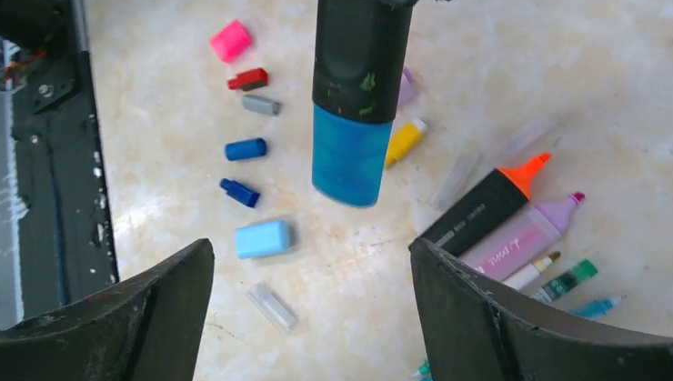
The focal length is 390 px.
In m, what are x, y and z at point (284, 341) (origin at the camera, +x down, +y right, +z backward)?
(0.109, -0.038, -0.280)

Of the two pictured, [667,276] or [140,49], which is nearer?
[667,276]

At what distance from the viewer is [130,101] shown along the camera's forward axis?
1.246ft

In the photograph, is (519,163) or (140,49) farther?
(140,49)

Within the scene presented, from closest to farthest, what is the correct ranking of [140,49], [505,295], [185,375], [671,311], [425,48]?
[505,295]
[185,375]
[671,311]
[425,48]
[140,49]

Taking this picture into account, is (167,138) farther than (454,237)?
Yes

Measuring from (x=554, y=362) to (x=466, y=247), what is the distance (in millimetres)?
185

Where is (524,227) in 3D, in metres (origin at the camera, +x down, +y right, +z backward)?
(0.021, 0.108, -0.228)

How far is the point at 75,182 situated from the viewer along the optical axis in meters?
0.382

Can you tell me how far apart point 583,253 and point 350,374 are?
161mm

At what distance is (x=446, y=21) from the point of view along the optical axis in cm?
28.3

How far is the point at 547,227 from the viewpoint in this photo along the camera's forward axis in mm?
225

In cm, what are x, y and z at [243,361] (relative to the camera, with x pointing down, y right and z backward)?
(12.7, -6.9, -28.7)

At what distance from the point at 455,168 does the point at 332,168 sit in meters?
0.155

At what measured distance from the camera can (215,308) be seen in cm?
30.4

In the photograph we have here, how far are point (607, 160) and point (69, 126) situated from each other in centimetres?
47.2

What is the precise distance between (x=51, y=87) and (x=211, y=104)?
20.9 centimetres

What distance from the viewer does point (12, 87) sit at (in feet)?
1.450

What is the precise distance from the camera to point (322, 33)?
0.340 ft

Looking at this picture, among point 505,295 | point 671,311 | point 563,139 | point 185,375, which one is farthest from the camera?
point 563,139

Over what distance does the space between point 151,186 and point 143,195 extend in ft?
0.037

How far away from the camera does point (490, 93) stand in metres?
0.263

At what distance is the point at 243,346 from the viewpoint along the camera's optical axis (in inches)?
11.39
